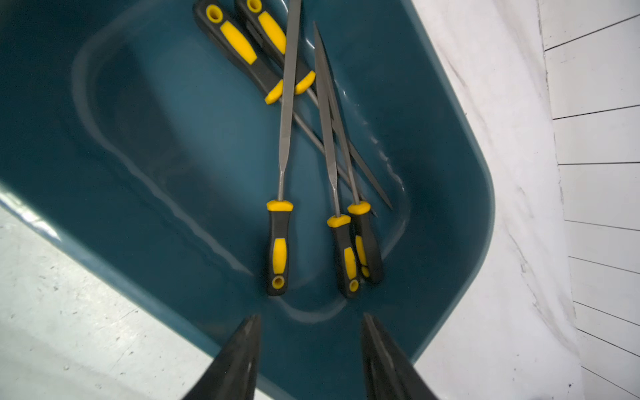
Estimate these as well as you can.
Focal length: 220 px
### How far off is point (491,35) from point (467,264) in inches?
approx 9 inches

### Tell me how far into the scene point (491,35) sits, measured from the camera. Report lengths in inches.
9 inches, roughly.

### Which one's further back, point (298,374) or point (346,254)?
I think point (346,254).

### Between point (109,262) and point (142,338), which is nearer the lens?
Point (109,262), I think.

### is point (373,250) more distant from the lens than point (467,264)
True or false?
True

